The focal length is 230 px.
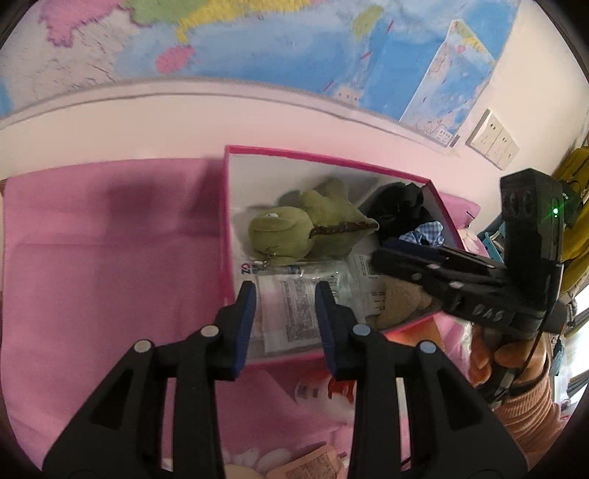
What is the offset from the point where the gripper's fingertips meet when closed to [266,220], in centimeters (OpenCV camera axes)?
(-1.7, -4.6, 7.3)

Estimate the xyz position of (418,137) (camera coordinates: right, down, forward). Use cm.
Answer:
(19.3, -13.9, 27.0)

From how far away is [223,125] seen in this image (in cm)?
22.0

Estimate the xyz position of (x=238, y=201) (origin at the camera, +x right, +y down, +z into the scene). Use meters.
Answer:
(-0.053, -0.035, 0.249)

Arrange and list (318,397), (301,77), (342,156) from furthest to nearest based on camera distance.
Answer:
(342,156), (301,77), (318,397)

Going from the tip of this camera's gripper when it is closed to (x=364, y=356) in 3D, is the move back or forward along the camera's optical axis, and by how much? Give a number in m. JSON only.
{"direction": "back", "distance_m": 0.064}

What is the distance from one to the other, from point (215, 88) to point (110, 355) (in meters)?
0.28

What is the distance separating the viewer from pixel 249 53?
15.8 centimetres

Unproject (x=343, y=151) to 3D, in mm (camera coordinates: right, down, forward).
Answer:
(75, -107, 279)

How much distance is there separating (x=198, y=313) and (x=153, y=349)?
0.14m

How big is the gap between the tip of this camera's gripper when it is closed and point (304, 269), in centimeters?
10.7

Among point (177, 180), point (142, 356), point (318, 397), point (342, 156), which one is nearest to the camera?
point (142, 356)

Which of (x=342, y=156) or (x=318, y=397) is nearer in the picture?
(x=318, y=397)

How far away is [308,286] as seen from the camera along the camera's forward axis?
0.22 m

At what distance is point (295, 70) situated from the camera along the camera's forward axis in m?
0.18

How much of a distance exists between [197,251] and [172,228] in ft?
0.15

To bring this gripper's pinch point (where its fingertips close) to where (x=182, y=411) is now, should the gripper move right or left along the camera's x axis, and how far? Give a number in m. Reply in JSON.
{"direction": "left", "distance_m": 0.028}

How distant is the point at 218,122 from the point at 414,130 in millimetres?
257

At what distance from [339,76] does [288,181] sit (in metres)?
0.13

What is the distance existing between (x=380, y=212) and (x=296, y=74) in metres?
0.20

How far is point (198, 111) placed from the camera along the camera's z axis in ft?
0.65

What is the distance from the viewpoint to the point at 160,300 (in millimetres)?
193

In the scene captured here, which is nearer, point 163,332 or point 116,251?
point 163,332

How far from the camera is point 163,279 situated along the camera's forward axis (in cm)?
20.7

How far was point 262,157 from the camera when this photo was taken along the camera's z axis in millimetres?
205

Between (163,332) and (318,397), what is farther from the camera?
(163,332)

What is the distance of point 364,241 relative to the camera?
0.957 feet
